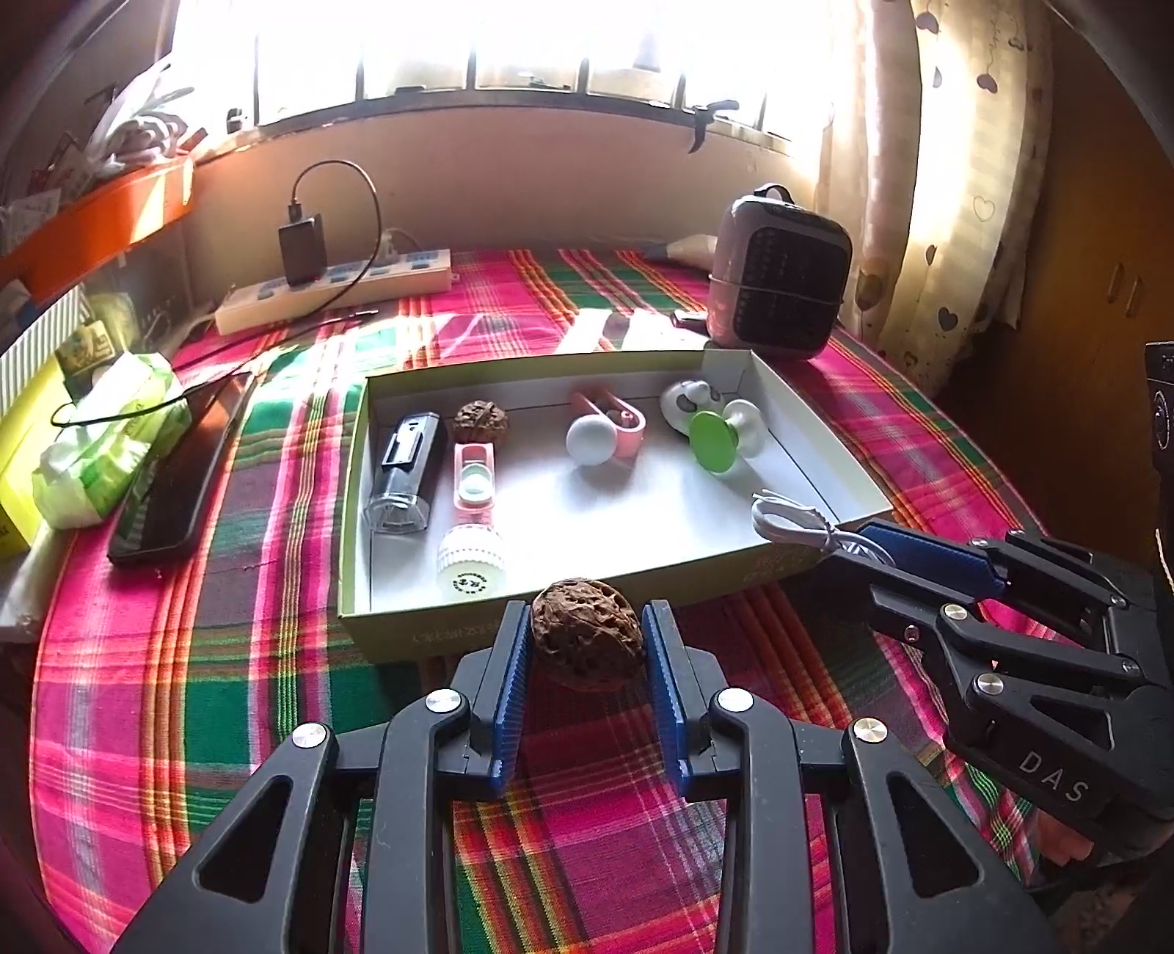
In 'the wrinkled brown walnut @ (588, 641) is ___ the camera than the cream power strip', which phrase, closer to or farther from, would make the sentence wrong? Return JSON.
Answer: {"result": "farther from"}
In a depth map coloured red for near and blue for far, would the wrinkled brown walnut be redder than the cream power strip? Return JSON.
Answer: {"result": "yes"}
